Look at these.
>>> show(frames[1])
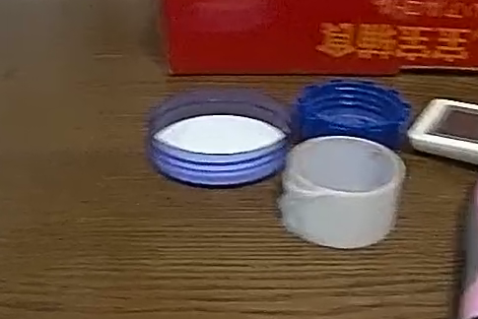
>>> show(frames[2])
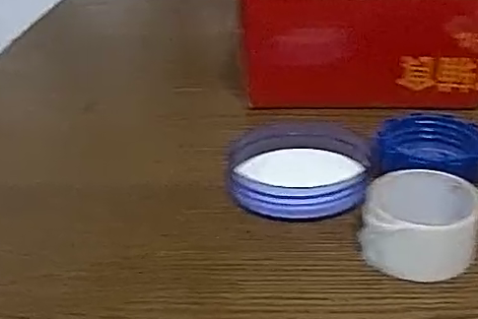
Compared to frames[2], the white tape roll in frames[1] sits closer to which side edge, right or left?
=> left
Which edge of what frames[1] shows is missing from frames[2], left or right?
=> right
